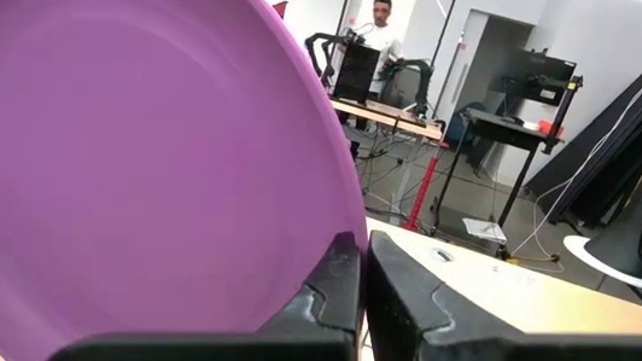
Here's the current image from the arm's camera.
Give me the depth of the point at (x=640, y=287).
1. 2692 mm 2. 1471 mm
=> 2.
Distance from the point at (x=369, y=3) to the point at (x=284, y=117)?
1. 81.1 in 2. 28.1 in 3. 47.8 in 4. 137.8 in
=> 4.
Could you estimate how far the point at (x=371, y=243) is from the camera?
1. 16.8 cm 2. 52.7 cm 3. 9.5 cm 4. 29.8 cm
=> 3.
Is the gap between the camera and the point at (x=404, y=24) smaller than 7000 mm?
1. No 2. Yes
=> 2.
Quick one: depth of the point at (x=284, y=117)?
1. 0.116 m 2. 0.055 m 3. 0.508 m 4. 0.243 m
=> 1.
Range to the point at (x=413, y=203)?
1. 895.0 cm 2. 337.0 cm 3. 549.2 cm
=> 2.
